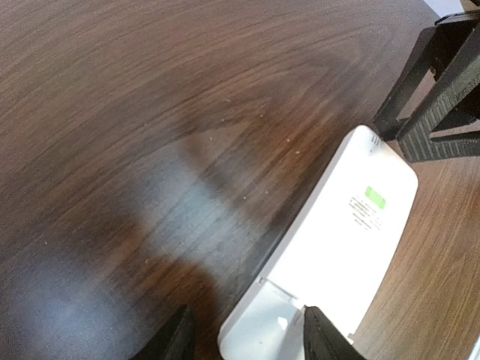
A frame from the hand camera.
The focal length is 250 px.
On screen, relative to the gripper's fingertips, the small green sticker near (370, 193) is higher.
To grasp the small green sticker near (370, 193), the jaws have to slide right.
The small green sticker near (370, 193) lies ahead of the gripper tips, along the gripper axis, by 4.4 centimetres.
